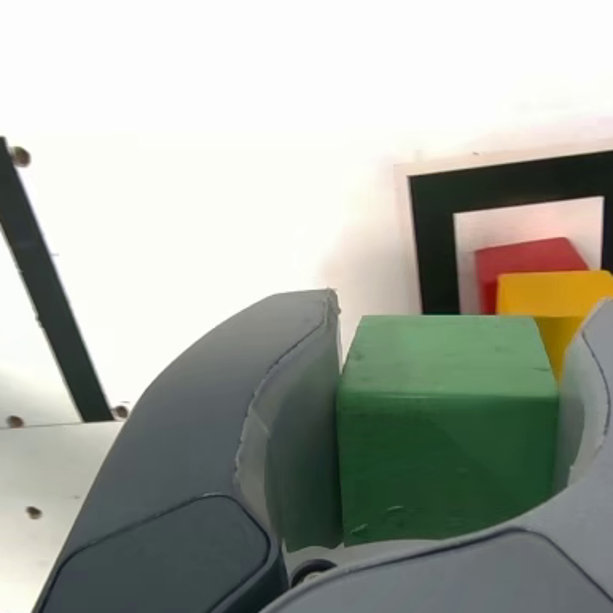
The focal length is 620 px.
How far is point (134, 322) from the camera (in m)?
0.307
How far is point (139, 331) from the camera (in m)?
0.309
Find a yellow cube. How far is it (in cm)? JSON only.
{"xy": [559, 298], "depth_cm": 21.3}
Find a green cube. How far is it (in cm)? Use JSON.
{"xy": [460, 416], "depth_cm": 11.1}
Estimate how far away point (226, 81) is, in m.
0.251
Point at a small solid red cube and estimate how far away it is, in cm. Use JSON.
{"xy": [553, 253], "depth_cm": 25.8}
